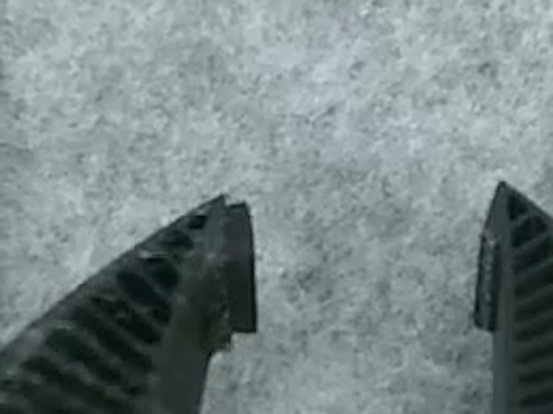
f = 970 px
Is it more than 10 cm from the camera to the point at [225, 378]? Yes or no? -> Yes
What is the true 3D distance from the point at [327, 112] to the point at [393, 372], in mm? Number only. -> 43
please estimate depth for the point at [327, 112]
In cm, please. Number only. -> 14.9
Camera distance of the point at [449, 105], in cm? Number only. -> 15.1
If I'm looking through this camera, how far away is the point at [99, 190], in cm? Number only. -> 14.7
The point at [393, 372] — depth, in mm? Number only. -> 158
